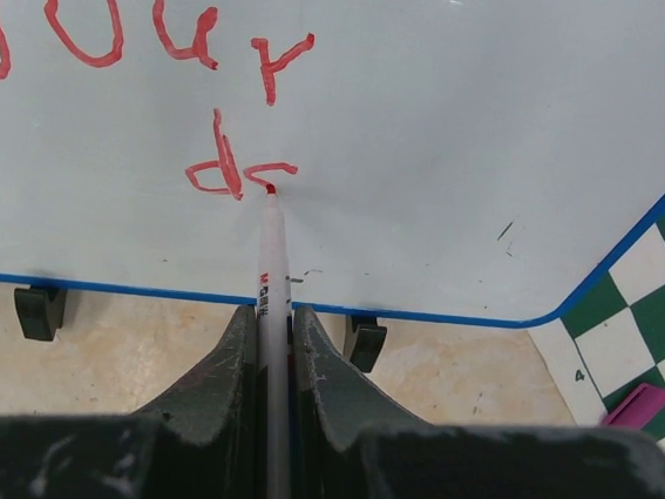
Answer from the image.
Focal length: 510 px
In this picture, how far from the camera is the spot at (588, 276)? 22.5 centimetres
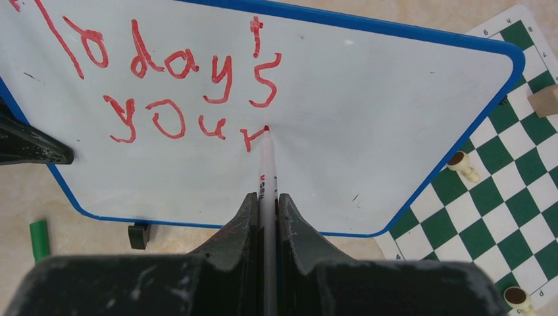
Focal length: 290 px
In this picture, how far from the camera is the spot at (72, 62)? 15.3 centimetres
